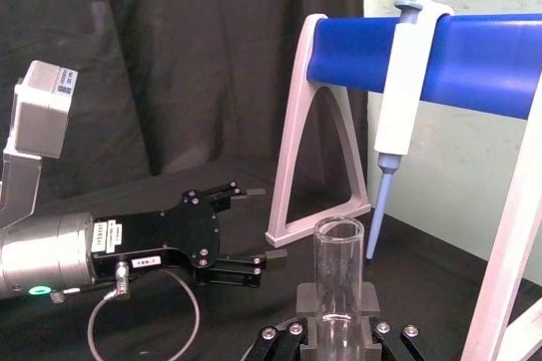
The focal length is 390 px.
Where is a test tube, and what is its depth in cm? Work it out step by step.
Position in the image: (336, 347)
Edges: (316, 296), (360, 296)
Apparent size = 360 - 316 = 44 px
Physical size ≈ 1.6 cm
Depth = focal length × physical size / apparent size = 390 × 1.6 / 44 = 14.2 cm
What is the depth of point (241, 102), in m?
0.80
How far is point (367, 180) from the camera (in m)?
1.01
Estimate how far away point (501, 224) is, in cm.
27.1
